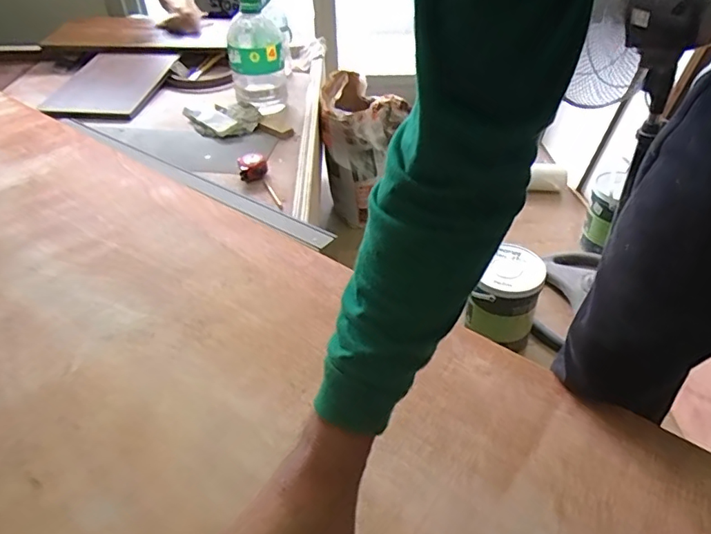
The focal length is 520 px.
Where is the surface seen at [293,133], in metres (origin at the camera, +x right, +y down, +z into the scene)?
(-0.167, -0.366, 1.430)

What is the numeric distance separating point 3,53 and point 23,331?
1.54 meters

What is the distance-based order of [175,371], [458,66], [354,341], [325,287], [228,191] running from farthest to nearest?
[228,191] > [325,287] > [175,371] > [354,341] > [458,66]

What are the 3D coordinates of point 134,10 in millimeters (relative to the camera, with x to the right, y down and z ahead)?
(-952, -1110, 2288)

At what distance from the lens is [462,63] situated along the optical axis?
0.28 m

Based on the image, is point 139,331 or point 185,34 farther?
point 185,34

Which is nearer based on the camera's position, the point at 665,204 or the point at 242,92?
the point at 665,204

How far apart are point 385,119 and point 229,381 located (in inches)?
41.72

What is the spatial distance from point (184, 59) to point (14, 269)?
1121mm

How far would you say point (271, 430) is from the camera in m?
0.64

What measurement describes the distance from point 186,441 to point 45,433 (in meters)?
0.17

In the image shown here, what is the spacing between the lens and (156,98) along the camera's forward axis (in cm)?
160.4

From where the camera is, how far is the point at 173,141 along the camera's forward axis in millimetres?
1383

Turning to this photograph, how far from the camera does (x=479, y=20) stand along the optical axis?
10.67 inches

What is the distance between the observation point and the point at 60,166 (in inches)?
48.24

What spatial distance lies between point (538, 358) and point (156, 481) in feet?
3.16

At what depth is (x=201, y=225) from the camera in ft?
3.31

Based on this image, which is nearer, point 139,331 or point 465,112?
point 465,112

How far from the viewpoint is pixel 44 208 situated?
3.618 ft

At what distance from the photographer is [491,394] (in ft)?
2.21

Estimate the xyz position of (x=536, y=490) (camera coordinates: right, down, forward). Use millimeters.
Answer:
(197, 242, 566)

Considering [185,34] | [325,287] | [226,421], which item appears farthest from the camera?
[185,34]

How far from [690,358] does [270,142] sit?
1093mm
